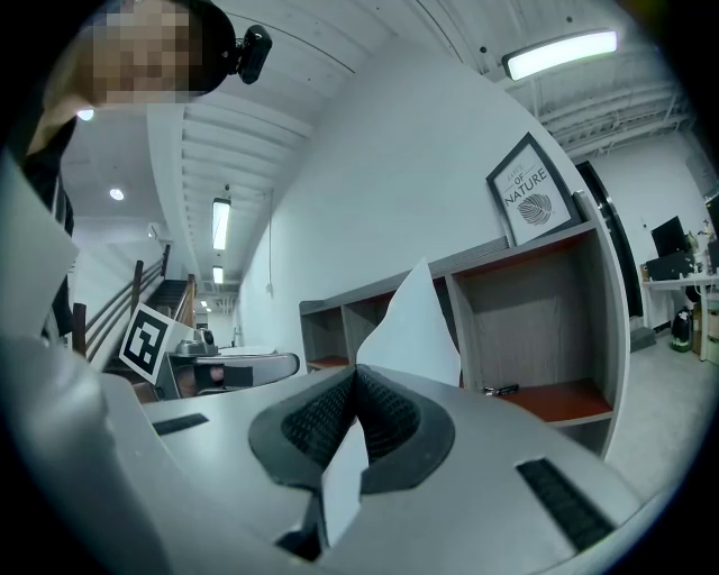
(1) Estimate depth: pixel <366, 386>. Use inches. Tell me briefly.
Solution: Pixel <366, 386> lies at roughly 3.6 in from the camera.
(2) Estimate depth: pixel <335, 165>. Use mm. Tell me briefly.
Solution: The camera is separated from pixel <335, 165> by 788 mm.
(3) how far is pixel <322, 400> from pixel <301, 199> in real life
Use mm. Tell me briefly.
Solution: Measured point to point, pixel <301, 199> and pixel <322, 400> are 1264 mm apart.
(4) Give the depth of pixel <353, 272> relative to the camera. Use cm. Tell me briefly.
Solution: Pixel <353, 272> is at a depth of 65.4 cm.
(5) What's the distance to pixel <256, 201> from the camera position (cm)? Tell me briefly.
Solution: The z-distance from the camera to pixel <256, 201> is 192.9 cm.
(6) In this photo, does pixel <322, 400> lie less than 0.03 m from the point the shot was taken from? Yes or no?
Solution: No.
